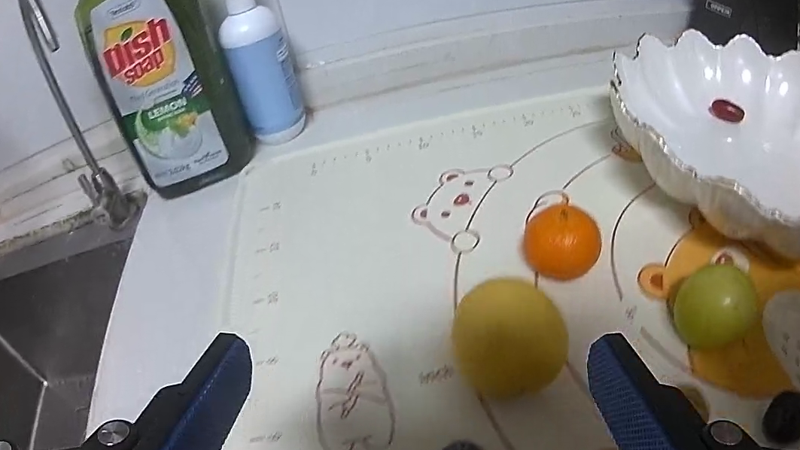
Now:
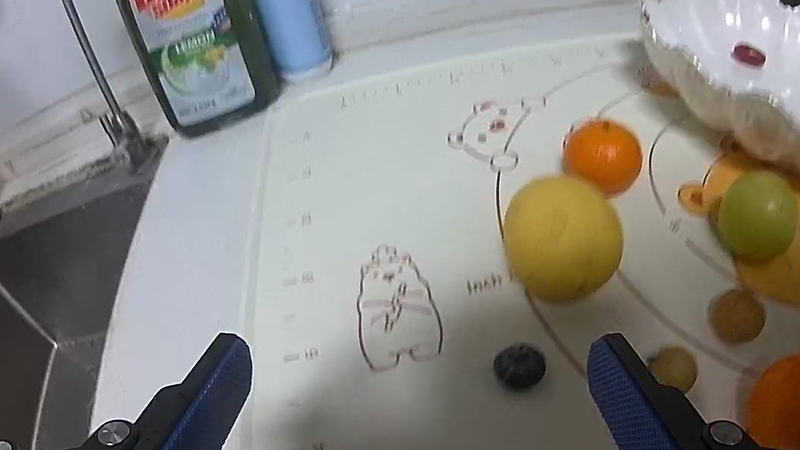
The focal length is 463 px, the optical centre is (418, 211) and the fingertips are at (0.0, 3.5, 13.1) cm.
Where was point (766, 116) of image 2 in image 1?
[731, 201]
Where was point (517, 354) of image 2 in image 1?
out of view
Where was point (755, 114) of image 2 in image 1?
[720, 198]
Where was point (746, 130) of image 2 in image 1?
[712, 211]
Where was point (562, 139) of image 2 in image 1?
[525, 215]
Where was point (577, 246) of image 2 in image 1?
[521, 347]
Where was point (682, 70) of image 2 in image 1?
[649, 147]
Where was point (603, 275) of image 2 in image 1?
[548, 373]
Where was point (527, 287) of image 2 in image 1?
[474, 382]
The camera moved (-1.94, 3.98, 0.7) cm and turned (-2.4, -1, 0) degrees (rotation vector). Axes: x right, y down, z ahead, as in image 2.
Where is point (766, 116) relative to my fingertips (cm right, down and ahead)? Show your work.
In image 1: (731, 201)
Lens distortion: too large to triangulate
Depth by eye ≈ 20.3 cm
Right of the camera ≈ 19.6 cm
Down from the camera ≈ -5.4 cm
From the fingertips = (right, down, depth) - fingertips = (19.6, -5.4, 20.3) - (0.0, 3.5, 13.1) = (19.6, -8.9, 7.2) cm
Would the fingertips close on that exact spot? no
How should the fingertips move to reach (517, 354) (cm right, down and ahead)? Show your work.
In image 1: out of view, so can't triangulate
Depth by eye ≈ 18.4 cm
Right of the camera ≈ 4.1 cm
Down from the camera ≈ 5.9 cm
From the fingertips = (right, down, depth) - fingertips = (4.1, 5.9, 18.4) - (0.0, 3.5, 13.1) = (4.1, 2.4, 5.3) cm
Would the fingertips close on that exact spot? no
